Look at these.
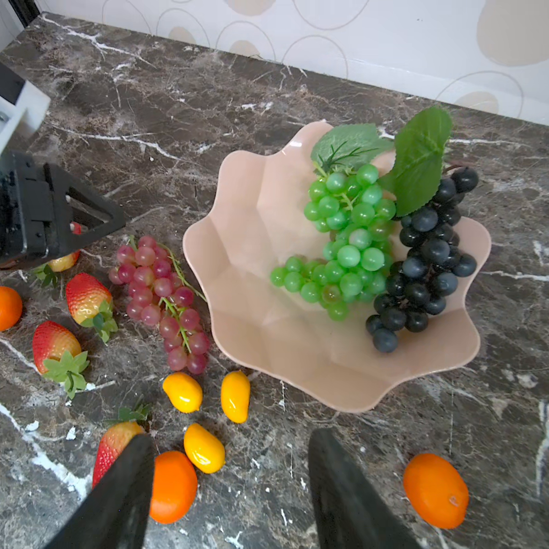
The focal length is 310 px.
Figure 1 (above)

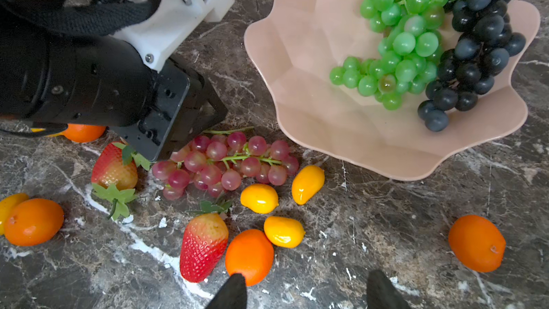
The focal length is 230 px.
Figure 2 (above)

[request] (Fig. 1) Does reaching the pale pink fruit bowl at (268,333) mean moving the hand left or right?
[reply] Right.
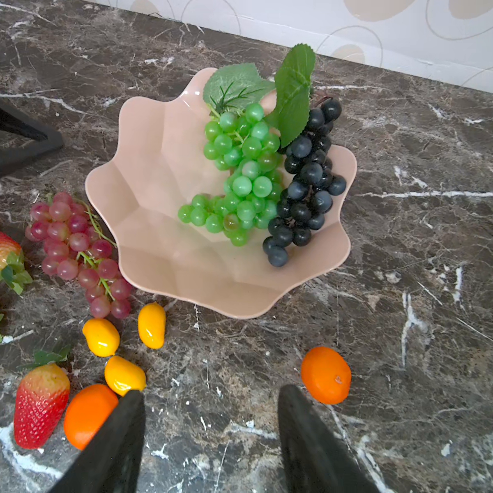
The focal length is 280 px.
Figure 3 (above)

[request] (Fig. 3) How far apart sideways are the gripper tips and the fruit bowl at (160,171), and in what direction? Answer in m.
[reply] 0.055 metres to the left.
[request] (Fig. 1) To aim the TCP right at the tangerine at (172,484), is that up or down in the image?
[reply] Down.
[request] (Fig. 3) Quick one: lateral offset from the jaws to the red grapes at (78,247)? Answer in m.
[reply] 0.126 metres to the left.
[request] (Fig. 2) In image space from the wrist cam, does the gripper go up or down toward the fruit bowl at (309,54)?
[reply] Up.
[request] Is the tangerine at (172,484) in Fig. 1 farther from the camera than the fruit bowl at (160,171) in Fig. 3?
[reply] No.
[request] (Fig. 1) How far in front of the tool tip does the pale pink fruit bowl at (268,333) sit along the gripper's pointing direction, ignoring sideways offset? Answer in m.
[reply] 0.163 metres.
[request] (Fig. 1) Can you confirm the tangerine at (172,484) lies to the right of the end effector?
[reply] No.
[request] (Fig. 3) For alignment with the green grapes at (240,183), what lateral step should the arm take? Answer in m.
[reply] 0.029 metres to the right.
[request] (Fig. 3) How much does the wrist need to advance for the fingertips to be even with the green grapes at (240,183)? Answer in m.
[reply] 0.191 metres.
